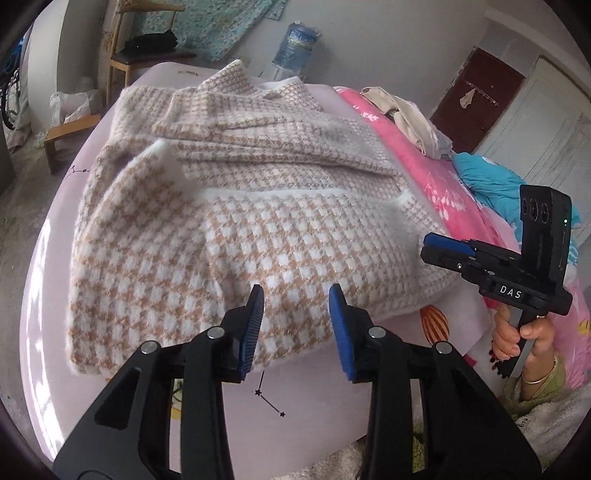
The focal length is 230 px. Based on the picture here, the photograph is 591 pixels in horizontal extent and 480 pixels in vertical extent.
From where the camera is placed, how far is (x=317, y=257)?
6.52 inches

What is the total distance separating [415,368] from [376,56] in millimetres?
2428

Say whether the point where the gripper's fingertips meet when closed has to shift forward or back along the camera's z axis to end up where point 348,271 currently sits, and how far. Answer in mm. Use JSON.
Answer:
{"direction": "forward", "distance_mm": 34}

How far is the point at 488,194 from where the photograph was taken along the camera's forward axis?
0.638 m

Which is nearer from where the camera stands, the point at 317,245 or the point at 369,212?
the point at 317,245

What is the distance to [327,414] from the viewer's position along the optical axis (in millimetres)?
132

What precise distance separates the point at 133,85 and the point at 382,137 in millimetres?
621

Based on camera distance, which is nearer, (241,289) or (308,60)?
(241,289)

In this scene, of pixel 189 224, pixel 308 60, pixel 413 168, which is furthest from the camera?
pixel 308 60

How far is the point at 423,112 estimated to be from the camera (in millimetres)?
2310

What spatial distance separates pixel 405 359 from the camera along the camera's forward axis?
0.061 metres

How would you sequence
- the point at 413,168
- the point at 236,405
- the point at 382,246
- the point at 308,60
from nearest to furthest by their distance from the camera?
the point at 236,405, the point at 382,246, the point at 413,168, the point at 308,60

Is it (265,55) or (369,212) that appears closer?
(369,212)

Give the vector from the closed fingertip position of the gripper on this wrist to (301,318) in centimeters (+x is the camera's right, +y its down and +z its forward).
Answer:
(0.4, 2.1, 1.6)

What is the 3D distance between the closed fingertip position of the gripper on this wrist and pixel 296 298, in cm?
2.1

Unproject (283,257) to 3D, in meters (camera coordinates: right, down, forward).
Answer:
(-0.009, 0.016, 0.162)

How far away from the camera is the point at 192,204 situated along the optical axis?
169mm

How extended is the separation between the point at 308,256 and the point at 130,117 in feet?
0.847

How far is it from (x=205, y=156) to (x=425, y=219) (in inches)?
12.17

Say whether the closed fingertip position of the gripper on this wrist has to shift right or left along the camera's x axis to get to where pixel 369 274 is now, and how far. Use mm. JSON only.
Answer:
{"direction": "right", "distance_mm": 57}

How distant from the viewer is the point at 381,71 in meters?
1.725

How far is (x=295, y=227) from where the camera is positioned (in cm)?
17.8

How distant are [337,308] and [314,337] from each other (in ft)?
0.203

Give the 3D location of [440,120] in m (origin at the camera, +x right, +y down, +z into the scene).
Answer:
(1.899, -1.531, 2.293)

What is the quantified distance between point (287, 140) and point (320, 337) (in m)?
0.216

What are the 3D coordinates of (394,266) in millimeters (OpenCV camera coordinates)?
(87, 27, 188)

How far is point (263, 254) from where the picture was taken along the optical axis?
16.1 cm
